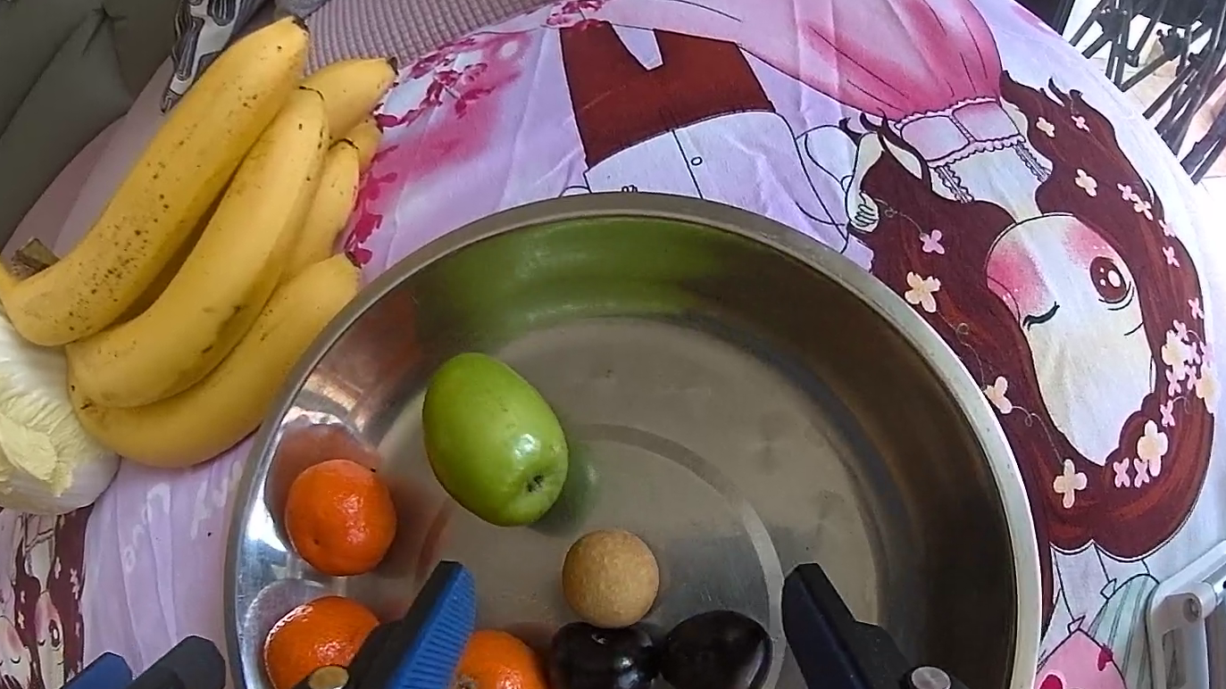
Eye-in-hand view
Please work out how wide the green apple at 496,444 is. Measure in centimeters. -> 4.9
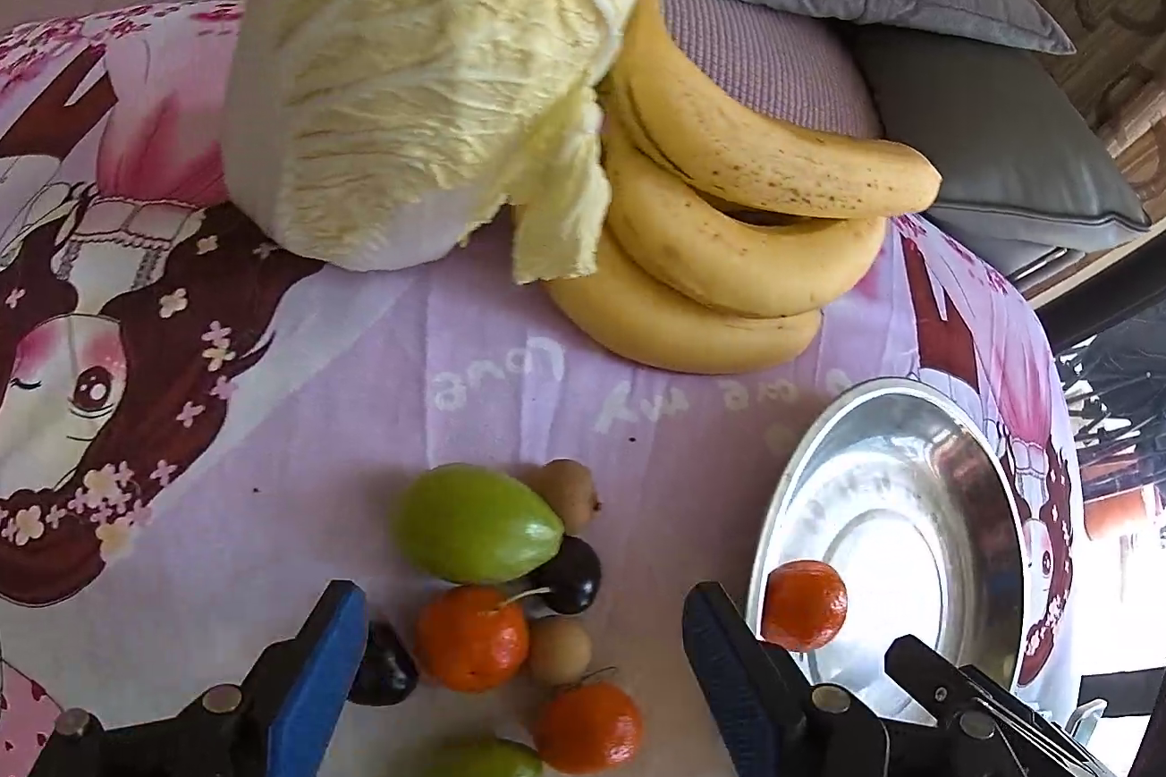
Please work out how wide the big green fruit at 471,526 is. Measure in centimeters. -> 5.3
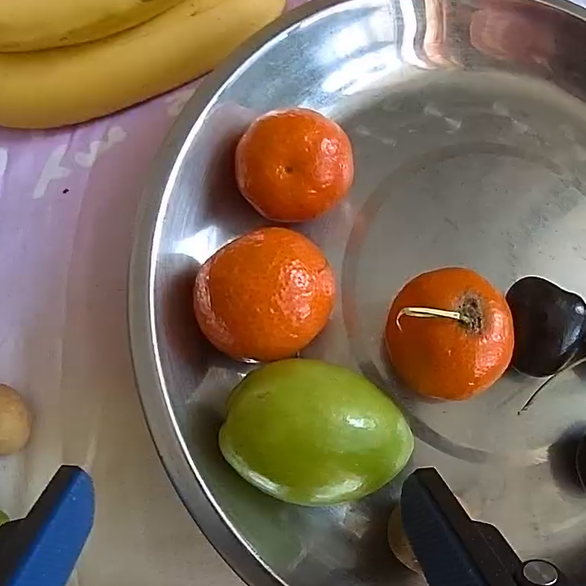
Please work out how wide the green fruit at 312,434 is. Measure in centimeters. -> 5.1
